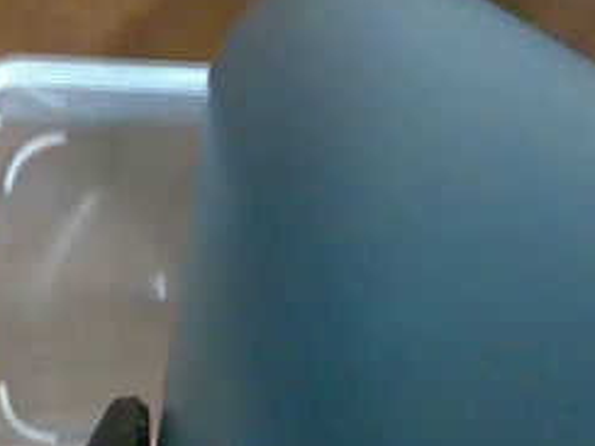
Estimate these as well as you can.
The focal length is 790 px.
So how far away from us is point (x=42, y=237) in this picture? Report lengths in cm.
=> roughly 36.7 cm
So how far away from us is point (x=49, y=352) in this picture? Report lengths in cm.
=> roughly 37.1 cm
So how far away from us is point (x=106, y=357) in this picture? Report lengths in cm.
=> roughly 38.2 cm
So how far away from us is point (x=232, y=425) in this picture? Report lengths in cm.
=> roughly 7.6 cm
